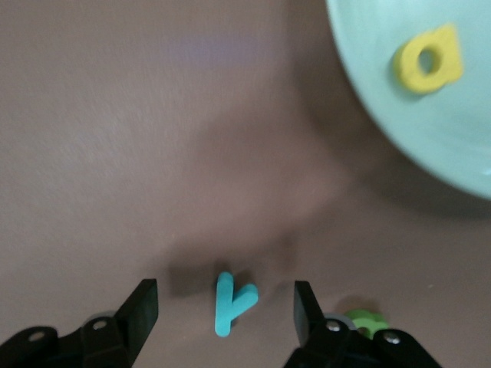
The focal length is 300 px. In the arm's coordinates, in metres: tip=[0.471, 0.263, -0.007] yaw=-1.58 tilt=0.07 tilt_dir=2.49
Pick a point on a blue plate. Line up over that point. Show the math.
Blue plate: at (440, 128)
Where the gripper would land: (227, 293)
Offset right in the picture: about 0.101 m
Offset up in the picture: about 0.088 m
Picture right, in the arm's axes = (cos(yaw), sin(yaw)) = (cos(-1.58), sin(-1.58)) = (-0.009, -1.000)
Picture up, in the arm's axes = (-sin(yaw), cos(yaw)) = (1.000, -0.009)
Move = offset right * picture right + offset up * picture up = 0.101 * (-0.009, -1.000) + 0.088 * (1.000, -0.009) = (0.087, -0.102) m
Goal = tip + move = (0.471, 0.263) + (0.087, -0.102) = (0.558, 0.161) m
Length of the move = sqrt(0.087^2 + (-0.102)^2) = 0.134 m
Lined up to begin with (within 0.02 m)? 0.134 >= 0.02, so no
